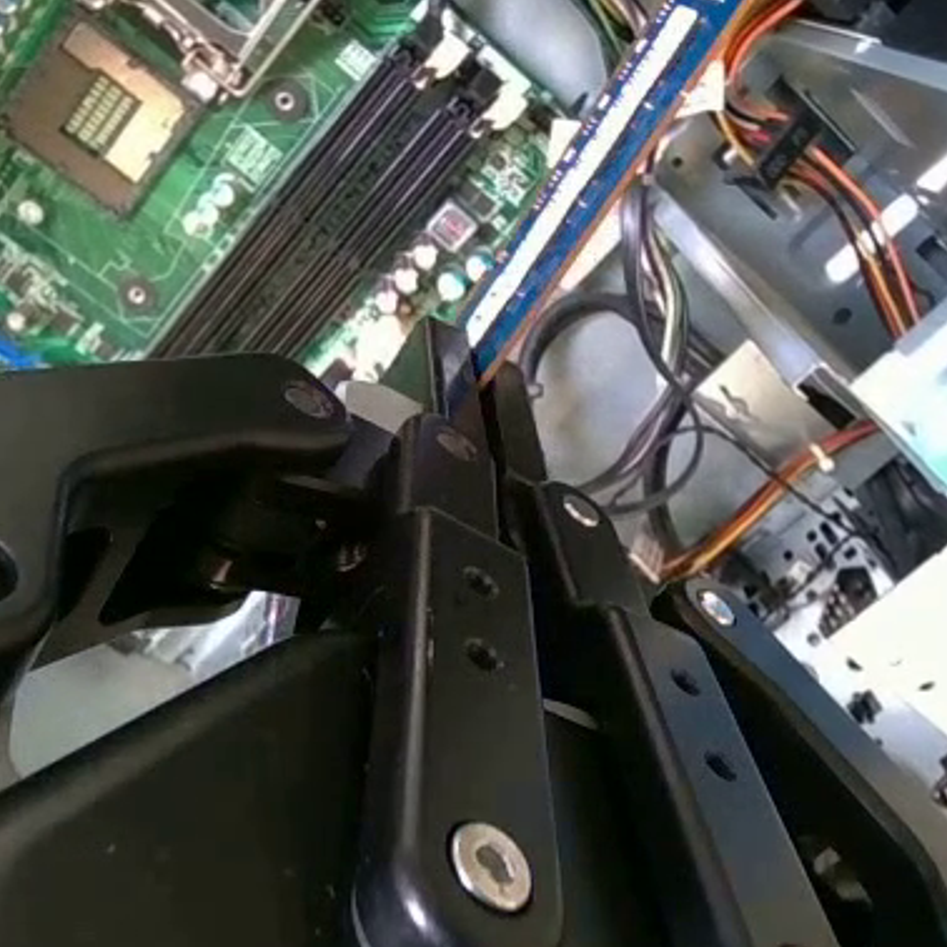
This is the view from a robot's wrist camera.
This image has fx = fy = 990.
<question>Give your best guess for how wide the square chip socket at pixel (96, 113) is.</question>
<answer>~4.2 cm</answer>
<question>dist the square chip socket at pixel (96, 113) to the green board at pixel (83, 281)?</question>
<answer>~5.1 cm</answer>
